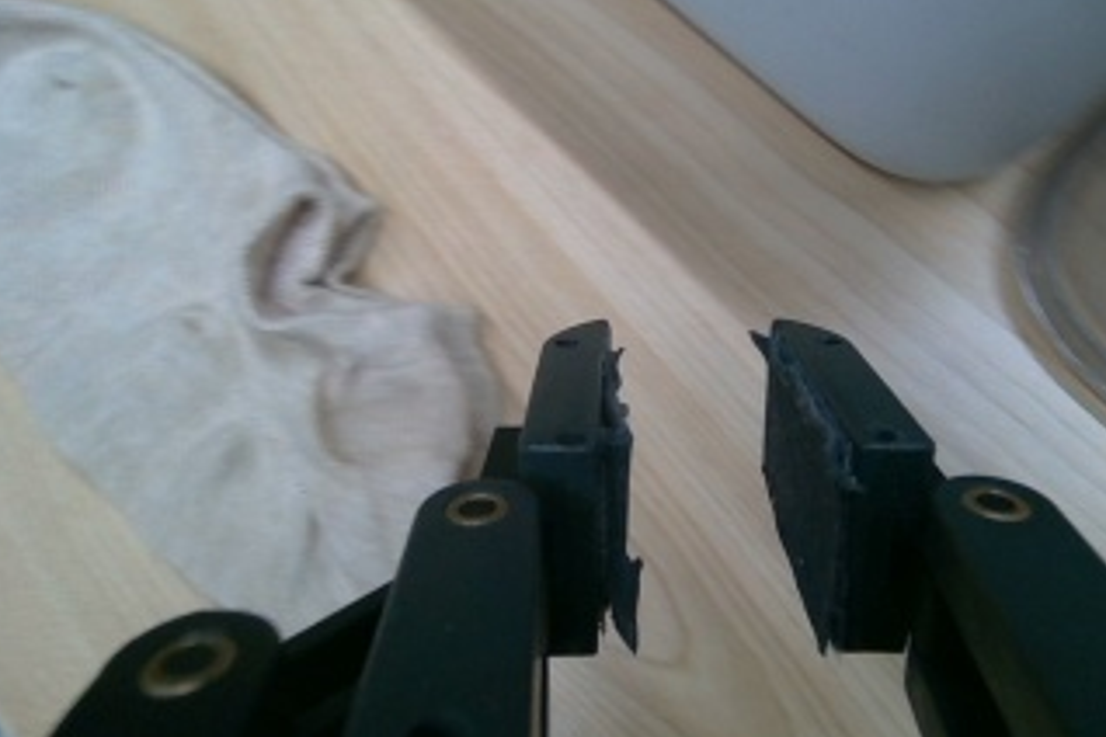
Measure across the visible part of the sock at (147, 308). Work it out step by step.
Actual size ≈ 8.9 cm
Edge pixels: (35, 415), (309, 154)
Size in pixels = √((309 - 35)² + (415 - 154)²) = 378 px
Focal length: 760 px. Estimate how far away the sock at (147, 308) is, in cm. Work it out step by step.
Depth = focal length × actual size / size in pixels = 760 × 8.9 / 378 = 17.9 cm
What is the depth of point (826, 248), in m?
0.170
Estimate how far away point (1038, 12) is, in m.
0.110
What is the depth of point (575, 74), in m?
0.186
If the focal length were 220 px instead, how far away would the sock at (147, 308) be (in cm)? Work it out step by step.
Depth = focal length × actual size / size in pixels = 220 × 8.9 / 378 = 5.2 cm
